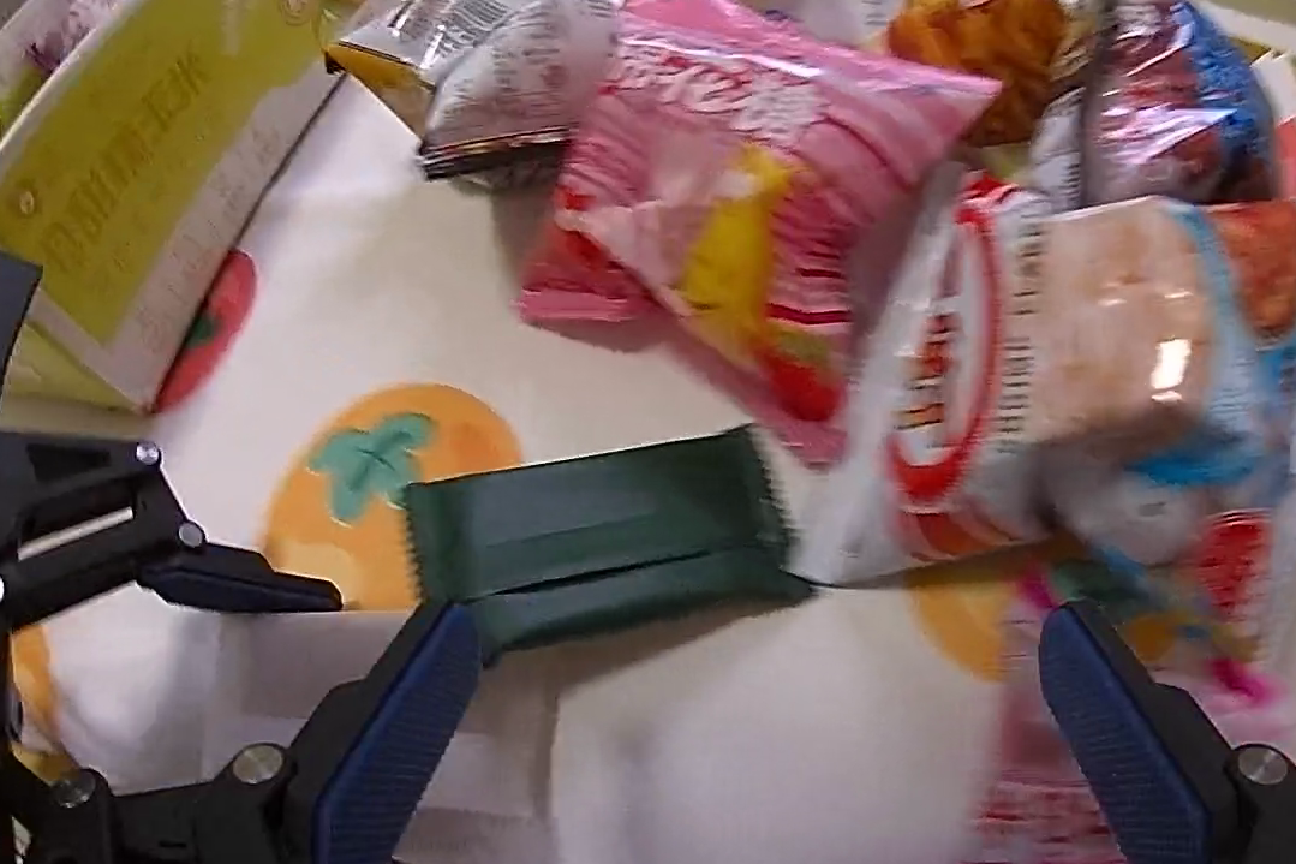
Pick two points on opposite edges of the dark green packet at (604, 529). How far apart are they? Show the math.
Actual span ≈ 4.1 cm
Edges: (591, 457), (622, 627)
Span in the image = √((622 − 591)² + (627 − 457)²) = 173 px
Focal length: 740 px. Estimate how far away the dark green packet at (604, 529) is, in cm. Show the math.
Distance from the camera = focal length × actual span ÷ span in the image = 740 × 4.1 ÷ 173 = 17.5 cm
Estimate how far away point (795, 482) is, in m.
0.186
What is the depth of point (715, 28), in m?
0.184
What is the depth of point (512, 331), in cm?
21.5
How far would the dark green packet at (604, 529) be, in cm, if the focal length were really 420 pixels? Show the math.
Distance from the camera = focal length × actual span ÷ span in the image = 420 × 4.1 ÷ 173 = 10.0 cm
